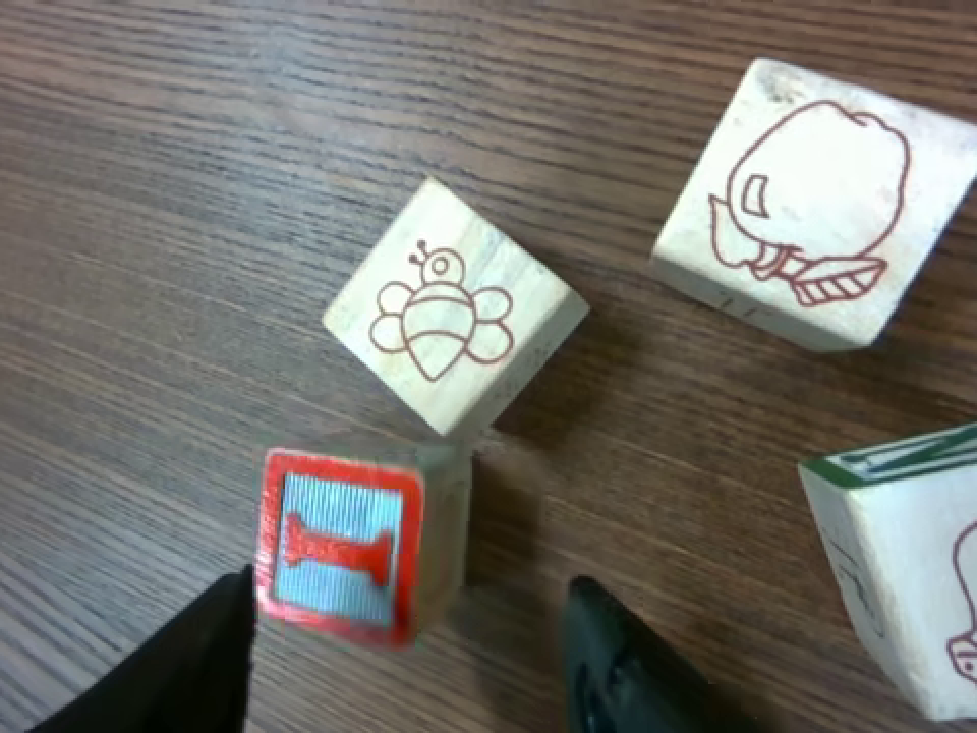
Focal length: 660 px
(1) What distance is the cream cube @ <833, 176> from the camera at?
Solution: 0.084 m.
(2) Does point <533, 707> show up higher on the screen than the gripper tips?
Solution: No.
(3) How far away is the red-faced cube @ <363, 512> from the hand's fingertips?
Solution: 0.018 m.
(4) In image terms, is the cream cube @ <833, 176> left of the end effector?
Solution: No.
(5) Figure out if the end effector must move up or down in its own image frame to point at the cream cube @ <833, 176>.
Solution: Up.
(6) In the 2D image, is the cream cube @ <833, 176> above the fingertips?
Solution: Yes.
